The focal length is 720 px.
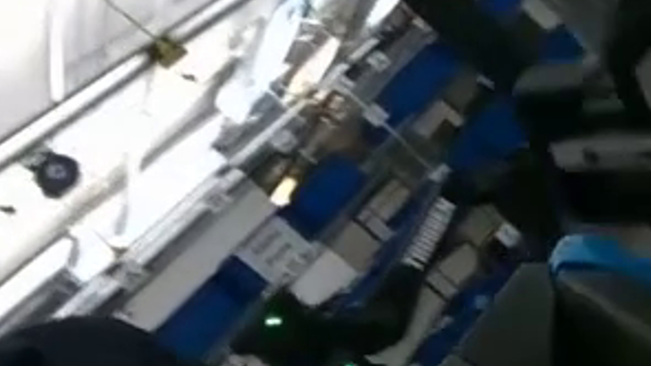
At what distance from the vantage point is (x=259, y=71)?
419.0cm

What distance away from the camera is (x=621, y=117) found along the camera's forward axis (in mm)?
196

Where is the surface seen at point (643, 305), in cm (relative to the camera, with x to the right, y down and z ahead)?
(3.4, 1.3, 7.2)

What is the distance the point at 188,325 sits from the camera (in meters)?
3.15

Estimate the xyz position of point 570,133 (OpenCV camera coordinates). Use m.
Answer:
(0.077, -0.016, 0.214)

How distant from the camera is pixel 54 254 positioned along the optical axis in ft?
13.15

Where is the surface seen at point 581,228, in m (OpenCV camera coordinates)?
(0.084, 0.015, 0.225)

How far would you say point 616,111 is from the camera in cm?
19.6

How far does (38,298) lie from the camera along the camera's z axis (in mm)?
3953

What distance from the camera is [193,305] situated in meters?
3.18

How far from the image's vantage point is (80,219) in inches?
157.61

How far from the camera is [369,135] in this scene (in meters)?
3.73
